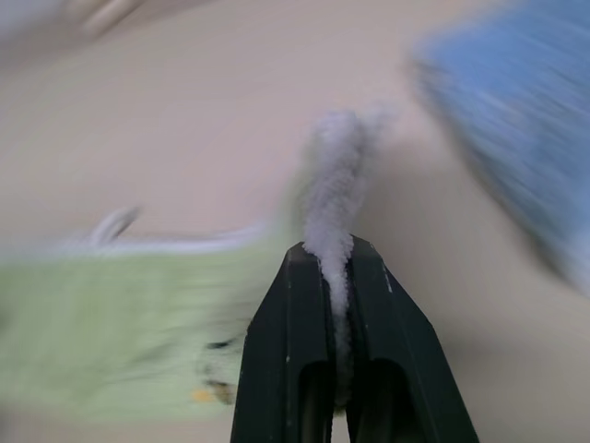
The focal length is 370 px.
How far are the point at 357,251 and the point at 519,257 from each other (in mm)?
128

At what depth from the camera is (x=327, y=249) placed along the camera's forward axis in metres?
0.079

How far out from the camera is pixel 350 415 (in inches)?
2.67

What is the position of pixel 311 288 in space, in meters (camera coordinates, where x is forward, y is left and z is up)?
(0.068, -0.004, -0.013)

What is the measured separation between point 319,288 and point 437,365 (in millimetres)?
23

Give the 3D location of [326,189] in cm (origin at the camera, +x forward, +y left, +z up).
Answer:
(9.6, -1.0, 0.8)

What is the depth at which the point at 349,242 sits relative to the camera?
0.264 ft

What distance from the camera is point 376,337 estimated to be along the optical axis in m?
0.060

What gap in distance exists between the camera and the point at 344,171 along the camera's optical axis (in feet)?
0.333

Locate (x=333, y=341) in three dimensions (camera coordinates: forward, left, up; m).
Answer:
(0.064, -0.008, -0.021)

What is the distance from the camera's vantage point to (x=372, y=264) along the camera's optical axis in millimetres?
74

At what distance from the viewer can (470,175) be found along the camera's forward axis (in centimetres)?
19.5

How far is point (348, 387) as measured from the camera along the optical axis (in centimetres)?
6.4

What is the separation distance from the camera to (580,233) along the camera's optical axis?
0.442ft
